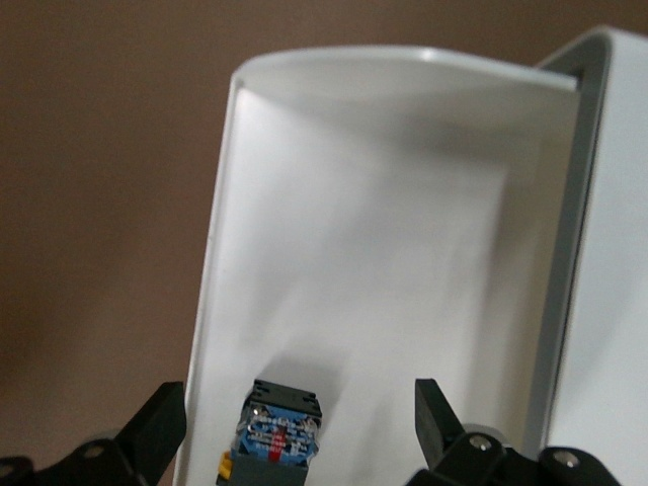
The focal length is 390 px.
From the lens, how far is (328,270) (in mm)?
198

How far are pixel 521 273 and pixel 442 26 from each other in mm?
332

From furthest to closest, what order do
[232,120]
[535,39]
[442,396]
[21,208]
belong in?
[535,39] → [21,208] → [232,120] → [442,396]

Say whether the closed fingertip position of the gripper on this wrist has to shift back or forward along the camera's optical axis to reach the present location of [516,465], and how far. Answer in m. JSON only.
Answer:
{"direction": "back", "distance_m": 0.063}

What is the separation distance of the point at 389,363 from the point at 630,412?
0.101m

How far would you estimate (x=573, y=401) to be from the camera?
0.450 ft

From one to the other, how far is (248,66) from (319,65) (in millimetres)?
36

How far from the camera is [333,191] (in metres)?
0.195

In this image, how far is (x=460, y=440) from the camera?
107 millimetres

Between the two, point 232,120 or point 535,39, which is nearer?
point 232,120

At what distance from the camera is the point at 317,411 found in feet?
0.625

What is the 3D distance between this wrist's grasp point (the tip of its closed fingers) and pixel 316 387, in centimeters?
4.2

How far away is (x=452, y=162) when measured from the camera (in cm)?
20.1

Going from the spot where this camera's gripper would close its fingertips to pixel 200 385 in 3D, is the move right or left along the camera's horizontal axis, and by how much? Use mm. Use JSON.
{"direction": "left", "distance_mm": 51}

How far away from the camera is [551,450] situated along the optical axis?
0.100m

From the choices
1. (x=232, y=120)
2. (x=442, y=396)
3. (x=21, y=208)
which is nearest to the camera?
(x=442, y=396)

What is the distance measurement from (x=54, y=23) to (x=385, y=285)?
0.411 m

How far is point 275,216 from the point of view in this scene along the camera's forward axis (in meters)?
0.193

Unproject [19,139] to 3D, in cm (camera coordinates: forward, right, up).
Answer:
(37.3, -29.5, 10.1)

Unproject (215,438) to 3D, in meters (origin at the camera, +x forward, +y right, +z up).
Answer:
(0.197, -0.056, -0.098)

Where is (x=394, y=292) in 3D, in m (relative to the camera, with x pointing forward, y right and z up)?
(0.202, 0.035, -0.024)

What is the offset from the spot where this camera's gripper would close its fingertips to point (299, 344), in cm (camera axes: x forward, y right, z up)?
(3.6, -0.3, 0.9)

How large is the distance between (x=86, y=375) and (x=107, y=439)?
33.9 cm

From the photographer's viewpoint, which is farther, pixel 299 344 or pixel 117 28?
pixel 117 28

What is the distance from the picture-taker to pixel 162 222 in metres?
0.392

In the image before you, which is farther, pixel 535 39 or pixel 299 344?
pixel 535 39

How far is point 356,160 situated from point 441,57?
66 mm
